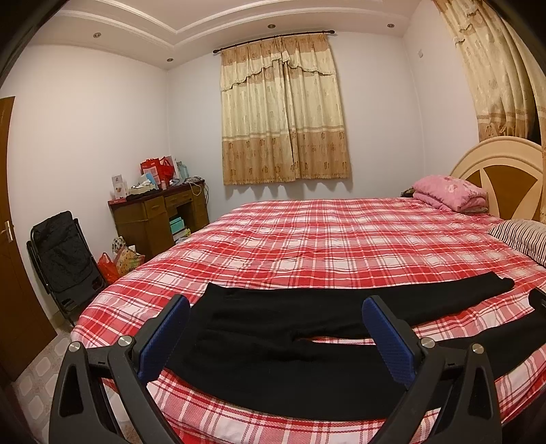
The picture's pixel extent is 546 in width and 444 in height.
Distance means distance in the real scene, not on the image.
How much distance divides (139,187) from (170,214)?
1.492 feet

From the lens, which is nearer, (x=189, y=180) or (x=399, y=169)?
(x=399, y=169)

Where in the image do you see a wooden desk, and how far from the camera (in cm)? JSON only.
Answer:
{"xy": [157, 215], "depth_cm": 175.7}

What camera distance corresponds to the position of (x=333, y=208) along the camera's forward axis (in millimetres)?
1222

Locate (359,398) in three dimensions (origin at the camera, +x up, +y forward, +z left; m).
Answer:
(-0.217, 0.202, -0.112)

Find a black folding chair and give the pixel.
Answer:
[65,256]

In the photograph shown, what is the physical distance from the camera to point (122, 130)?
165.9cm

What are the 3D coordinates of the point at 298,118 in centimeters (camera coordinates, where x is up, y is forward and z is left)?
(125.6, 200.7, -25.6)

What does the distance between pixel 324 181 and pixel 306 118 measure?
0.72 metres

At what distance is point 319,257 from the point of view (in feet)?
2.06

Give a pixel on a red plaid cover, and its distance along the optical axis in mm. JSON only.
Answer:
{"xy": [341, 239], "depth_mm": 744}

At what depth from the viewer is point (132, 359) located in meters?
0.06

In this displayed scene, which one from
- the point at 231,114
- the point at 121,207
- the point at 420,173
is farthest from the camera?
the point at 231,114

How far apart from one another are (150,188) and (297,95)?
183.3 centimetres

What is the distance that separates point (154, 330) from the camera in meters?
0.08

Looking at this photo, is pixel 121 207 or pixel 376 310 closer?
pixel 376 310

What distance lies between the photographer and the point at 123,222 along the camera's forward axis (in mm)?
1693

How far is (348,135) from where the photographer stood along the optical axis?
198.2 centimetres

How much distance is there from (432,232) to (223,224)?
98.2cm

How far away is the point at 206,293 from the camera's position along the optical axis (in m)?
0.47
